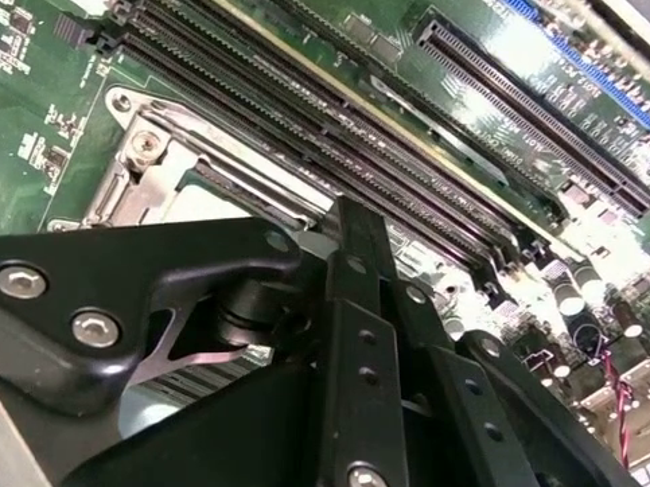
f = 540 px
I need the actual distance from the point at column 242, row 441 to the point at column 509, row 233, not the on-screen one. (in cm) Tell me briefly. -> Roughly 13.2 cm in a straight line.
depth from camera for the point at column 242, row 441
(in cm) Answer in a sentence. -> Its depth is about 6.8 cm.
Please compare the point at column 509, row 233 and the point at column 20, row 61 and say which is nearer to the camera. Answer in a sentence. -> That's the point at column 20, row 61.
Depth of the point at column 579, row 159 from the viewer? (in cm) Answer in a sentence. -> I'd say 15.3 cm.
